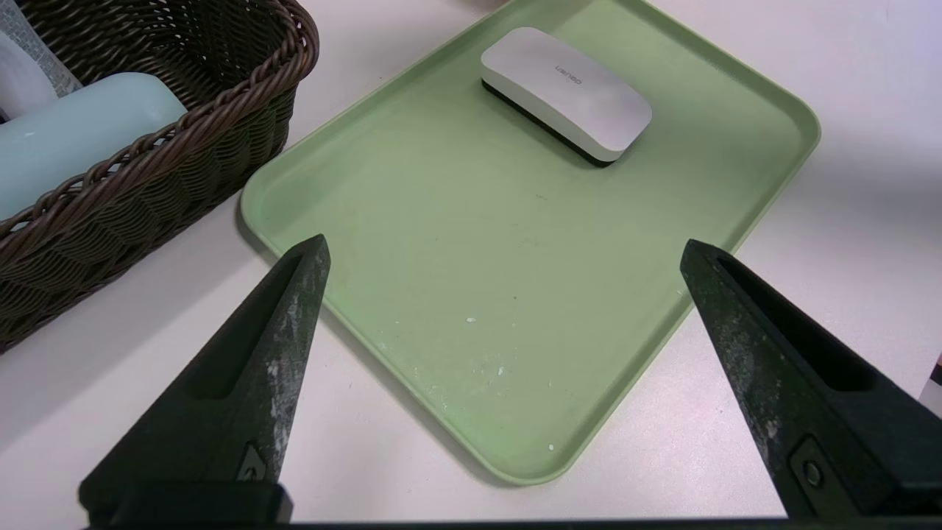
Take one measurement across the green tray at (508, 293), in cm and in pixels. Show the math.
Real span ~ 26.9 cm
Edge pixels: (385, 86), (683, 315)
Span in pixels = sqrt((683 - 385)**2 + (315 - 86)**2) = 376 px
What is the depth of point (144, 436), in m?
0.066
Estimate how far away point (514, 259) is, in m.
0.314
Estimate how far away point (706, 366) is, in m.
0.293
